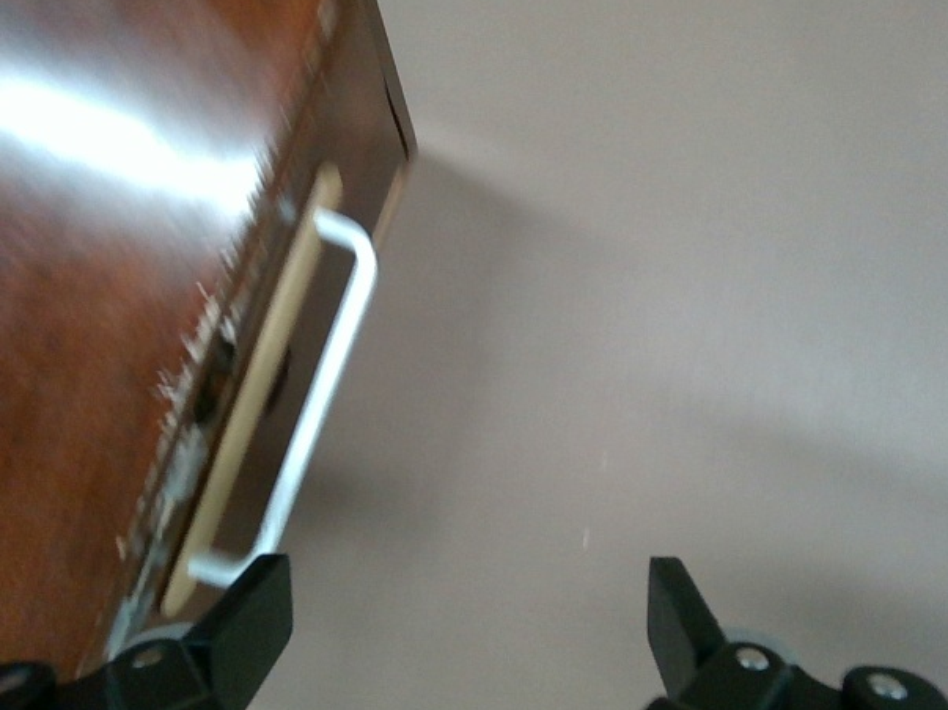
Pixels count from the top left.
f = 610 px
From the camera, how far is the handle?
26.3 centimetres
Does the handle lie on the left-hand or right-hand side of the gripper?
left
